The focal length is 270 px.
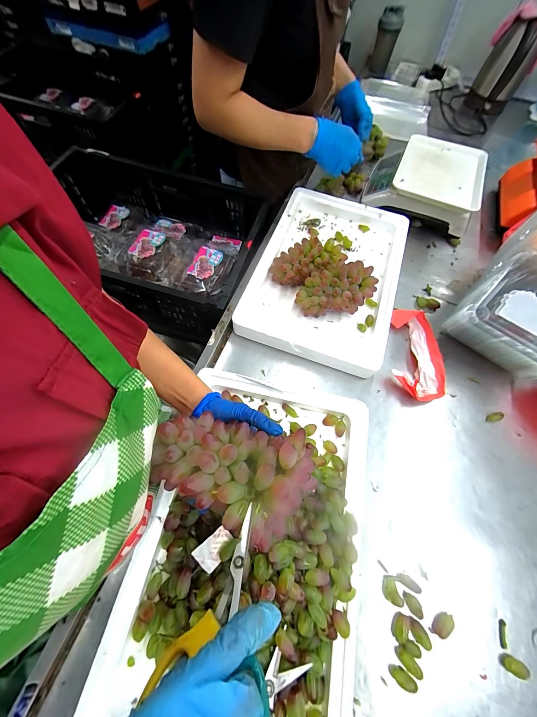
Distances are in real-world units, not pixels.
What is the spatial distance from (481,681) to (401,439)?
304 mm

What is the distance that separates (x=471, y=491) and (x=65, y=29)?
5.777 feet

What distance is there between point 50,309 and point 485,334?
2.048 ft

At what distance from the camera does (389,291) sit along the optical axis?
0.600m

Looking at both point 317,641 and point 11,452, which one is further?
point 317,641

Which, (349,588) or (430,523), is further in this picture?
(430,523)

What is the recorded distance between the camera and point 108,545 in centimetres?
18.3

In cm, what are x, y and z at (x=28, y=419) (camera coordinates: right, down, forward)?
(-12.5, 3.2, 13.9)

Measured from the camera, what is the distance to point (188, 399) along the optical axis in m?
0.315

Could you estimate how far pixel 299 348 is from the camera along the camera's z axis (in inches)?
19.36

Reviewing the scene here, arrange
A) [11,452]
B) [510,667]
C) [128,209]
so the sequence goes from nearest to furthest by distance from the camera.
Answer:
1. [11,452]
2. [510,667]
3. [128,209]

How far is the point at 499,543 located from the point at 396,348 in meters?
0.354

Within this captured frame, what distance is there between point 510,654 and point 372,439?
0.307 metres

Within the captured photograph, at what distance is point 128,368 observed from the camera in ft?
0.609

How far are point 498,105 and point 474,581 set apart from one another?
1747mm

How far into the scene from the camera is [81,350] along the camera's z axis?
0.163 meters

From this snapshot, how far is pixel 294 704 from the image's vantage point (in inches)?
11.99

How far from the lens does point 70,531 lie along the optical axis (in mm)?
154

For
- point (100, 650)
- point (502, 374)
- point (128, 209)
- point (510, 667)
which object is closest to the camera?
point (100, 650)

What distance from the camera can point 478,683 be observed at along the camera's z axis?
13.45 inches

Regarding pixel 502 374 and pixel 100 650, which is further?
pixel 502 374

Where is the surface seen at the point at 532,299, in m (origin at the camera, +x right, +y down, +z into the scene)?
(0.468, -0.104, 0.474)

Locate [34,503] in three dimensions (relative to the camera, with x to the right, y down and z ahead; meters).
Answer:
(-0.128, 0.079, 0.146)
